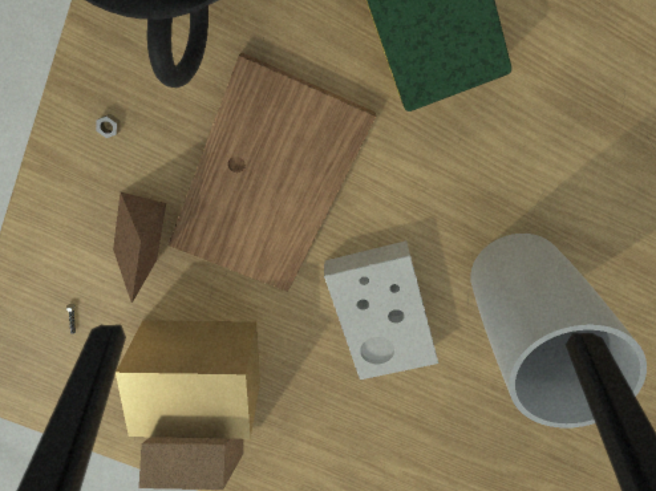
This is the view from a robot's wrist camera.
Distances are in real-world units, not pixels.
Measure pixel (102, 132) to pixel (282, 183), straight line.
Approx. 120 millimeters

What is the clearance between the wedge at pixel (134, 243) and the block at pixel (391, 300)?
Approx. 118 millimeters

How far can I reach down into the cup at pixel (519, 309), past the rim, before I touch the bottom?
Approx. 106 millimeters

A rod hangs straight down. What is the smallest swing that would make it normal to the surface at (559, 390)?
Approx. 90°

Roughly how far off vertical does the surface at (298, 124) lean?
Approx. 90°

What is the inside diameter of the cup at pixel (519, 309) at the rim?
Approx. 66 millimeters

